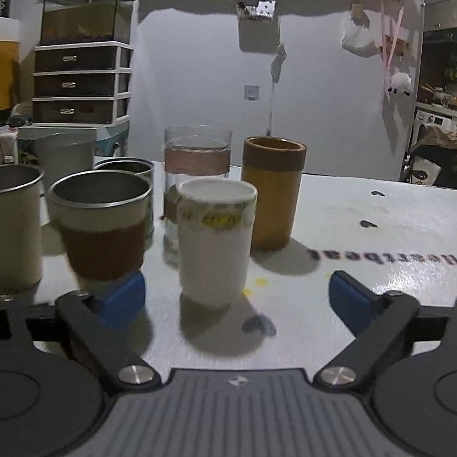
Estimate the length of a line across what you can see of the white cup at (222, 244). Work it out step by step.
Real span ≈ 5.9 cm
Opposite edges: (179, 239), (250, 248)
Span in pixels = √((250 − 179)² + (248 − 239)²) = 72 px
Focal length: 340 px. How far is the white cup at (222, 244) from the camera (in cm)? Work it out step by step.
Depth = focal length × real span ÷ span in pixels = 340 × 5.9 ÷ 72 = 27.9 cm
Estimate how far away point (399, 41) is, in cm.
114.1
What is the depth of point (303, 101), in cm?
126.2
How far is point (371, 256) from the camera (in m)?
0.404
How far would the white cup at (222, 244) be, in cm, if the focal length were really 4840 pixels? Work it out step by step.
Depth = focal length × real span ÷ span in pixels = 4840 × 5.9 ÷ 72 = 396.6 cm
